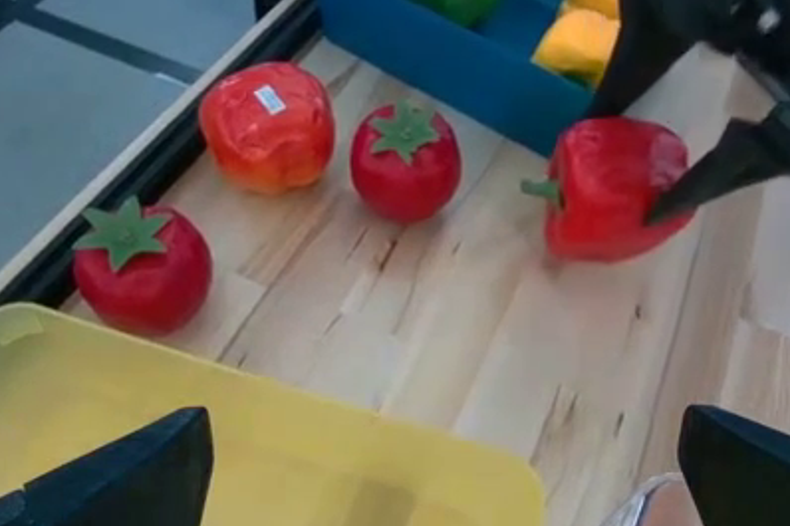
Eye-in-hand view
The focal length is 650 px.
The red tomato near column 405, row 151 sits 0.36 metres from the camera.
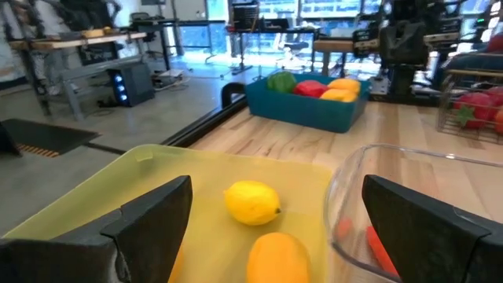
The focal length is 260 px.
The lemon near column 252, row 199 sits 0.27 metres from the camera.
